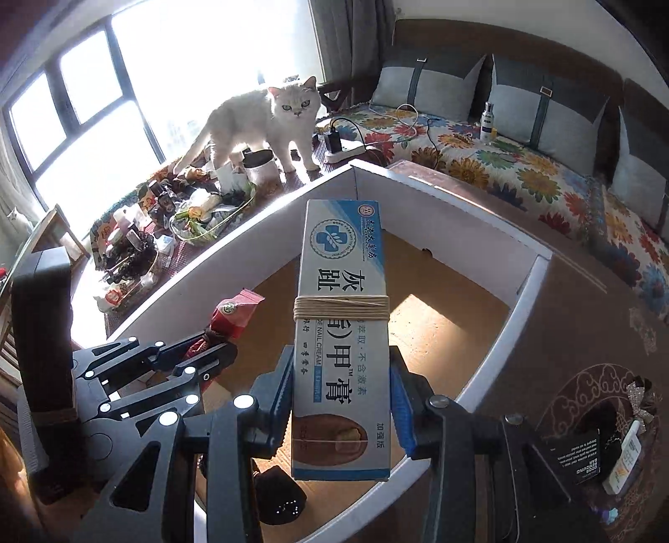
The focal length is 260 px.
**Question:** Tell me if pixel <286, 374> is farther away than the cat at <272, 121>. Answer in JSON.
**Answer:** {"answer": false}

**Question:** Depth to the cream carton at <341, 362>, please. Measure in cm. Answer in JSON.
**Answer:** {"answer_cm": 10.0}

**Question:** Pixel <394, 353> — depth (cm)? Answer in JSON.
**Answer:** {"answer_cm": 10.6}

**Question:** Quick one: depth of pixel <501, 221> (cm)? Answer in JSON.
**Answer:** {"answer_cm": 24.3}

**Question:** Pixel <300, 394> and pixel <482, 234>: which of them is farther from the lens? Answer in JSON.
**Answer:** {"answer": "pixel <482, 234>"}

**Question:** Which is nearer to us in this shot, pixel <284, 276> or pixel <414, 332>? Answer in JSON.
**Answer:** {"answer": "pixel <414, 332>"}

